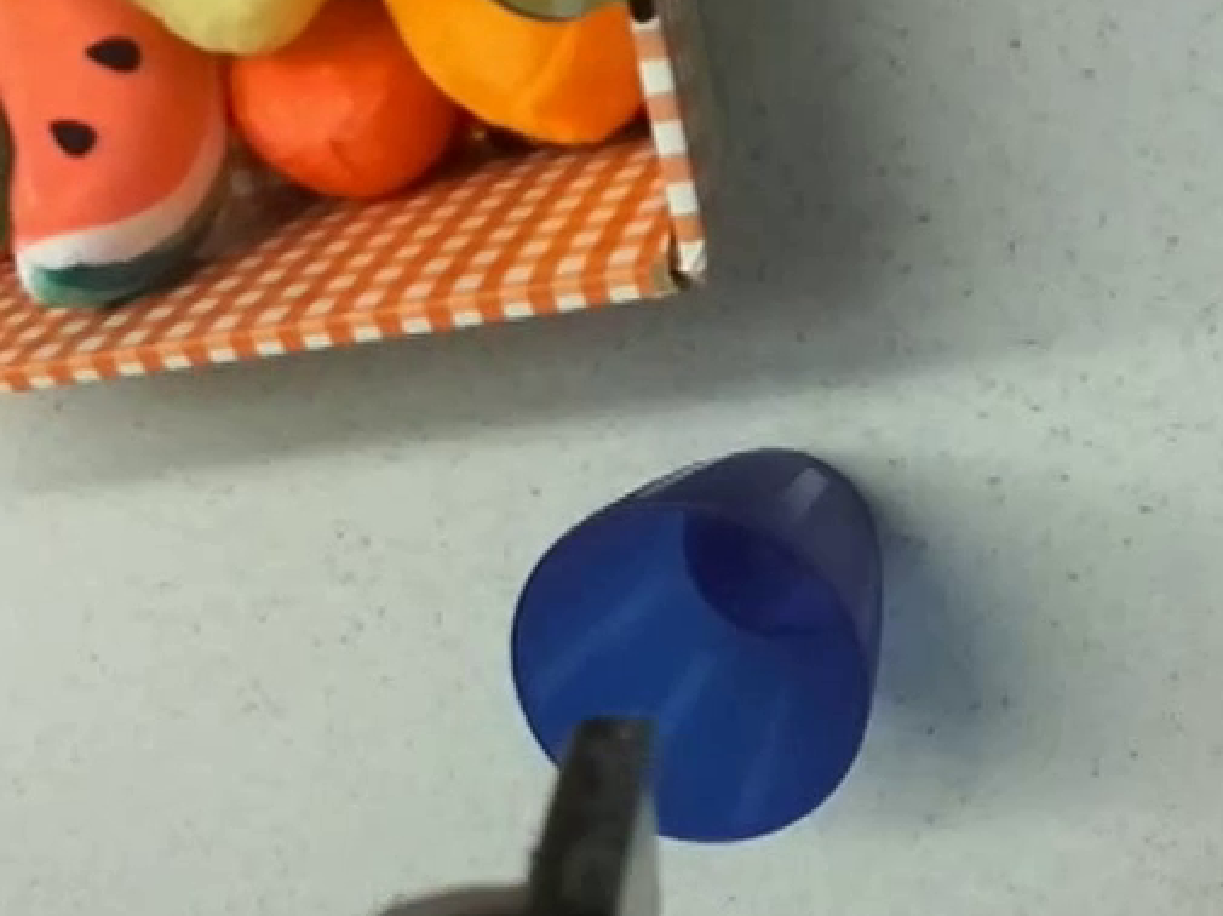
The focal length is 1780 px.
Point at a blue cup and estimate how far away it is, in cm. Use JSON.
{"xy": [705, 597], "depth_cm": 43.1}
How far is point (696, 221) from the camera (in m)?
0.313
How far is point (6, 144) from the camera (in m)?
0.411
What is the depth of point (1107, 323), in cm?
40.0
